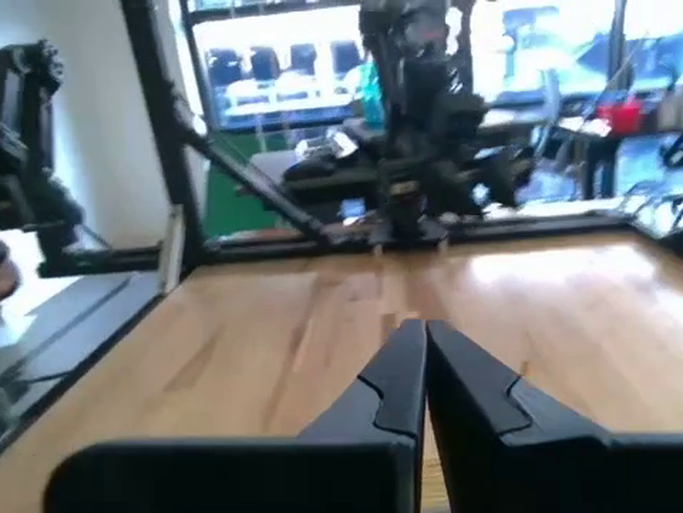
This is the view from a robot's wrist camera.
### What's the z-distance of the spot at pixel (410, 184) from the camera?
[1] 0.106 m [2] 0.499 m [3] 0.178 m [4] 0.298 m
2

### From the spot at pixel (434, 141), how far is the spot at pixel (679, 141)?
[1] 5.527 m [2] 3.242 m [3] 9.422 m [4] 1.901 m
2

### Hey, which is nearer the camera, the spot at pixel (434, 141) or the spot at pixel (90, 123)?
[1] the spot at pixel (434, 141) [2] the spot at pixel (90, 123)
1

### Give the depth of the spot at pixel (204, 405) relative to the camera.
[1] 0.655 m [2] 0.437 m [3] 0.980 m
2

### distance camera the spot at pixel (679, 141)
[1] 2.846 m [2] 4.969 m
1

